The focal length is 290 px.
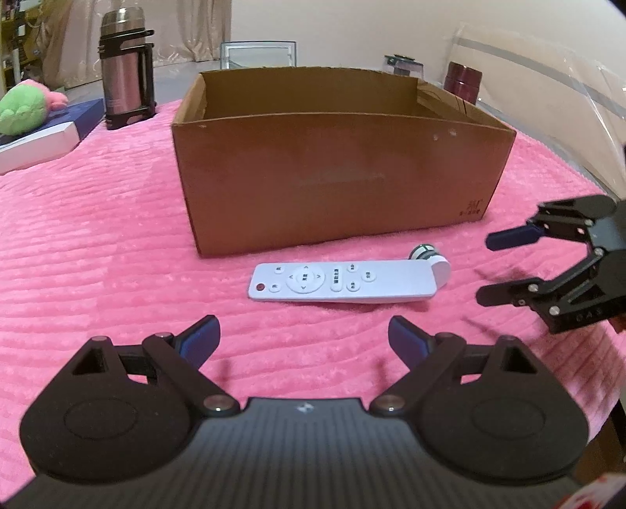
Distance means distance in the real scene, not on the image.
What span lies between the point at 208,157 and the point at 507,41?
1.644 meters

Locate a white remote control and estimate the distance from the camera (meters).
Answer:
(344, 282), 0.219 meters

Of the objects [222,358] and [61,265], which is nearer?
[222,358]

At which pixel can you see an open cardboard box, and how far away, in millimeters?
(337,172), 224 millimeters

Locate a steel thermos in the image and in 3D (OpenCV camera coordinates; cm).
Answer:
(125, 67), at (-38.3, -38.7, 44.7)

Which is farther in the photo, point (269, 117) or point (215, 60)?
point (215, 60)

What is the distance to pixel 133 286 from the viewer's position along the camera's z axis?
21.4 centimetres

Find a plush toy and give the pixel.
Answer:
[24, 108]

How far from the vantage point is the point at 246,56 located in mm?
677

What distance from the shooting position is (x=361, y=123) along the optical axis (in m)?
0.197

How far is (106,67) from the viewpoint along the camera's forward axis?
1.401ft

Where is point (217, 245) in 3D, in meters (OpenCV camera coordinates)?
(-0.076, -0.002, 0.247)

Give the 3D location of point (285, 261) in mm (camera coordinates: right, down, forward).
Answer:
(-17, 12, 256)

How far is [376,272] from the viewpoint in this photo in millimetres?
222

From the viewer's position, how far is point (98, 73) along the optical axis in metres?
1.370

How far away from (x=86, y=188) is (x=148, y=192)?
120mm

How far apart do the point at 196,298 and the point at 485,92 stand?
1636mm

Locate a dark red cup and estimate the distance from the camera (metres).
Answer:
(464, 80), 0.648 metres

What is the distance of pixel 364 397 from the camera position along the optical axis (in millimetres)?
162

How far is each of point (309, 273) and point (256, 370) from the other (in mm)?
88

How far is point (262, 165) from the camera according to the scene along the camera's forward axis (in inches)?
8.03

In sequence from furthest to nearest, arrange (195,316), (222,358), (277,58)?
(277,58)
(195,316)
(222,358)
